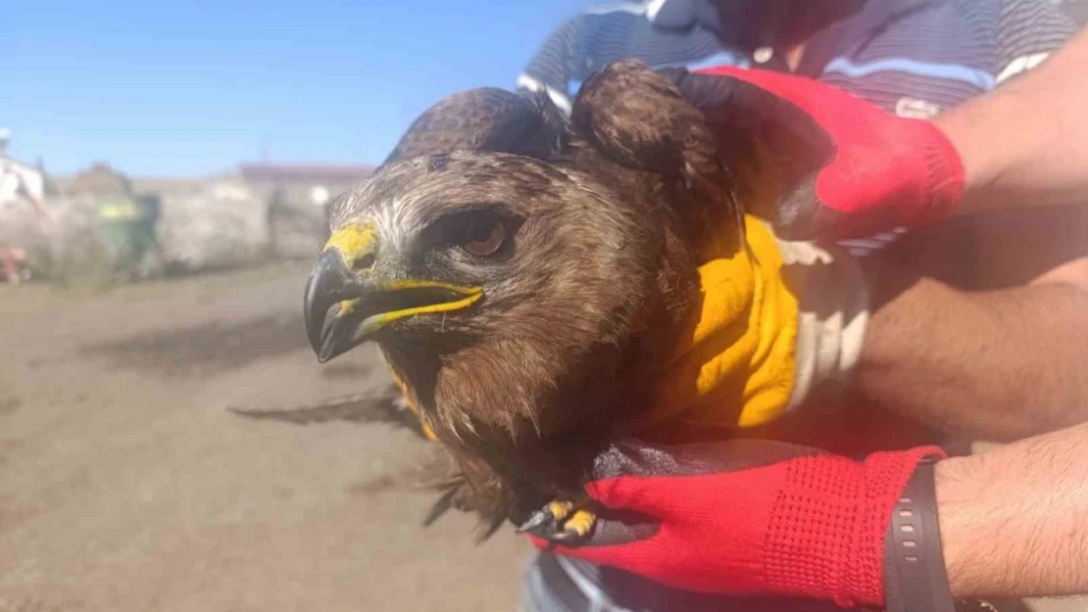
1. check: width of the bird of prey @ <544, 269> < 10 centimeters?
No
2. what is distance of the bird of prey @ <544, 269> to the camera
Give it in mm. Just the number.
673
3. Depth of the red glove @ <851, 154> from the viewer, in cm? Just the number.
66.5
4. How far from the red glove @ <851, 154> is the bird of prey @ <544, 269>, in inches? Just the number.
7.2
